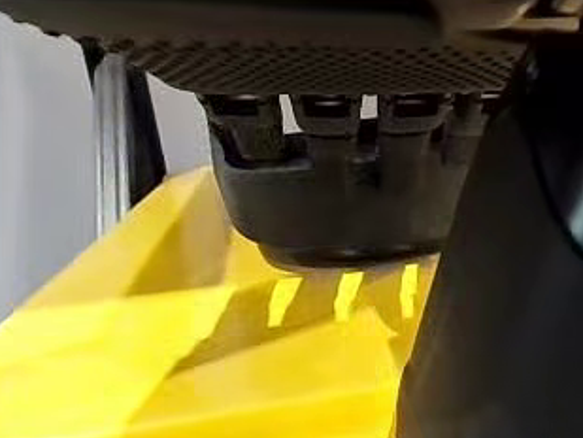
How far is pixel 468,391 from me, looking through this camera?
Its depth is about 0.078 m.
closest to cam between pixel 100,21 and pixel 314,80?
It's pixel 100,21.
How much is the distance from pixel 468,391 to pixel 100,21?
Somewhere around 0.065 m.
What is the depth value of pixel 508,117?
The depth is 0.068 m.
